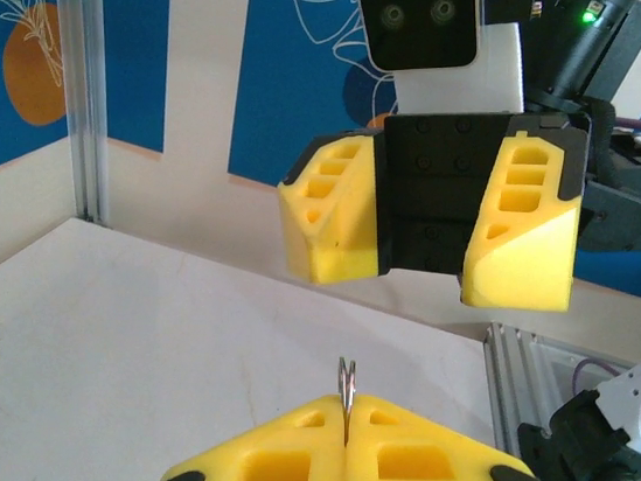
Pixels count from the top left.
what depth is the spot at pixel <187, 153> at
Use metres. Approx. 0.746 metres
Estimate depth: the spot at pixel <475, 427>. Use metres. Approx. 0.568 metres
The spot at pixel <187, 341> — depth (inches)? Approx. 23.5 inches
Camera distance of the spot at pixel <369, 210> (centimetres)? Approx. 17.3 centimetres
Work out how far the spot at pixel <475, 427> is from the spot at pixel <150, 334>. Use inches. Approx. 17.0 inches
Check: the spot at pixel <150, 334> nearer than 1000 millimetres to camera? Yep
